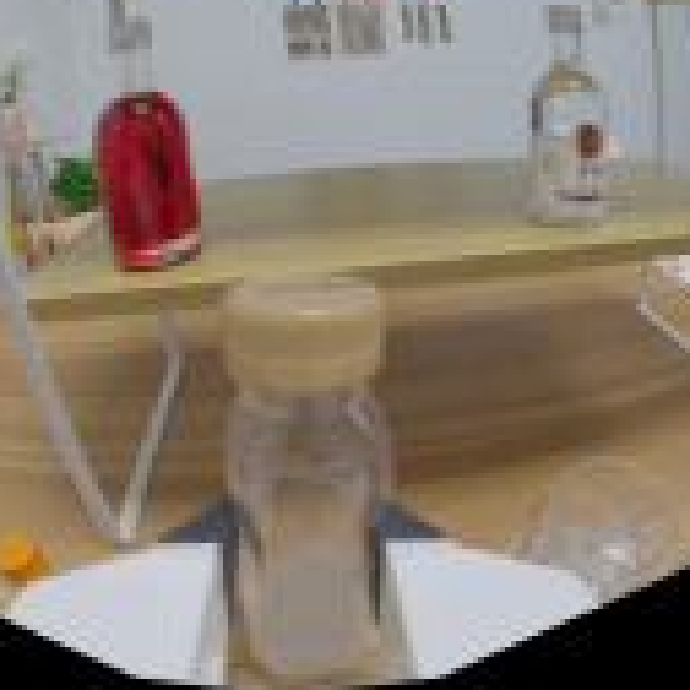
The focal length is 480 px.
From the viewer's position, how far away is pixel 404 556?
0.10 metres

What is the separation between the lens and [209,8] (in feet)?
4.91

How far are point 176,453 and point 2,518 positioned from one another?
0.441 feet

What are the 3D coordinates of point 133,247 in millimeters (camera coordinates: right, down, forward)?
(-80, -36, 165)

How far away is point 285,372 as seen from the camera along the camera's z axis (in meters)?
0.09

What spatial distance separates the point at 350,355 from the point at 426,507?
204mm

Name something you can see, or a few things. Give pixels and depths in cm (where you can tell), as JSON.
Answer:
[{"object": "small orange cap", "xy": [13, 551], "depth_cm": 12.1}, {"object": "clear labelled bottle", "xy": [567, 133]}, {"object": "bench", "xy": [469, 377], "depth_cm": 37.3}, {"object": "red bottle", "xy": [149, 171], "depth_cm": 15.3}, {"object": "clear glass", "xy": [605, 529]}]

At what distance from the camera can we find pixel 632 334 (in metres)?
0.40

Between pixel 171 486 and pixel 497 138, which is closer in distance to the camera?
pixel 171 486

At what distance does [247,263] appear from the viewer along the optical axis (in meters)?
0.17

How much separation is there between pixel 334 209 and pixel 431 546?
18.0 cm

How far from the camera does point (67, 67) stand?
1460mm

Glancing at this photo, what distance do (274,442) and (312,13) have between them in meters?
1.99

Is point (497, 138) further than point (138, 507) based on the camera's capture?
Yes

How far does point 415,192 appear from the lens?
0.844ft

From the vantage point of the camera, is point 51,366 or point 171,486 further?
point 51,366

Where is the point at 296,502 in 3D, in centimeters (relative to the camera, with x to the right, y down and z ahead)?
(-1.0, 3.4, 9.9)

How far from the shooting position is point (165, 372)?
397 mm
